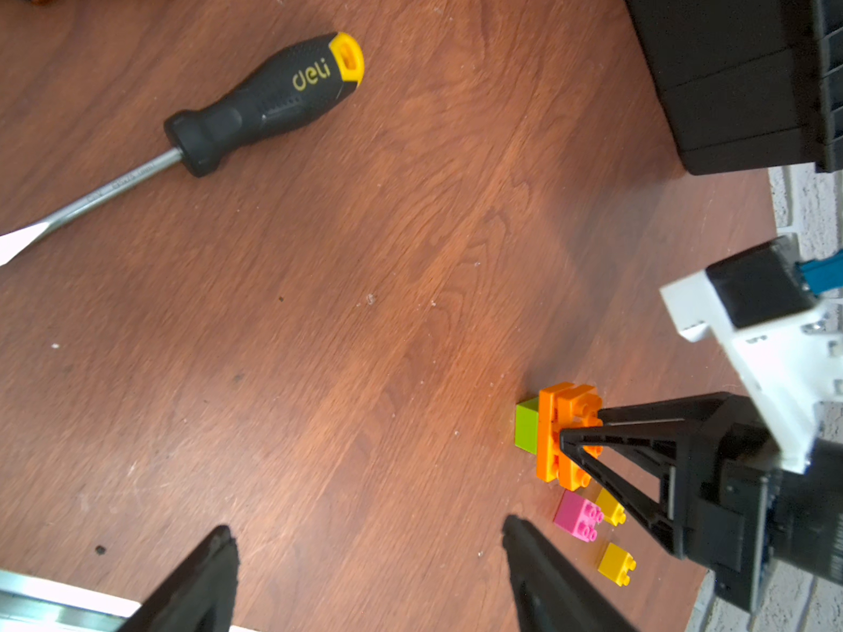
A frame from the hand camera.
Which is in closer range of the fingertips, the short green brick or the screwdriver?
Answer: the screwdriver
